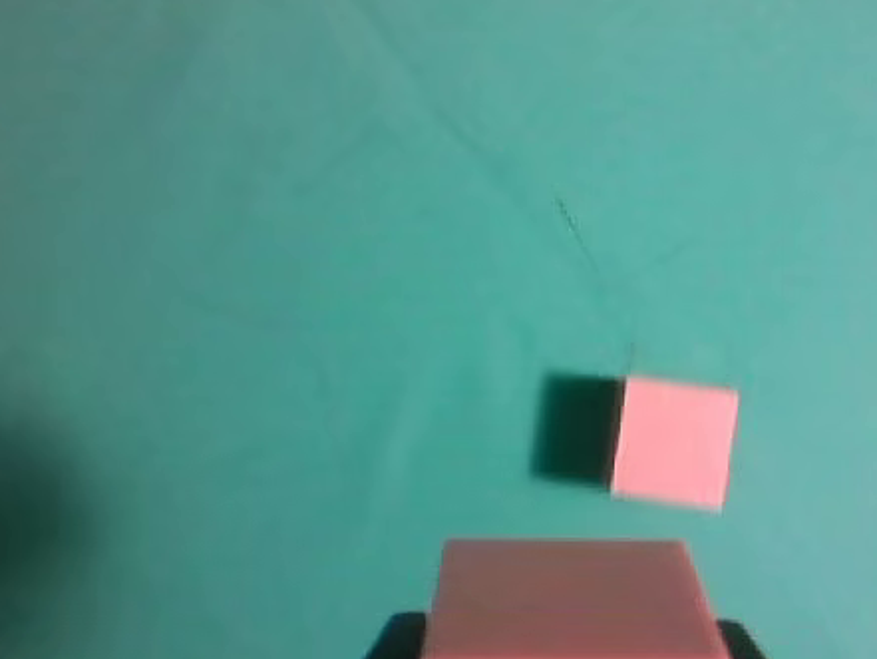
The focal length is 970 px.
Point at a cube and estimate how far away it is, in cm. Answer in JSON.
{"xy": [675, 439], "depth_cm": 26.6}
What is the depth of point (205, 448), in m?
0.282
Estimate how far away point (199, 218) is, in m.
0.281
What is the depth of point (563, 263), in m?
0.288
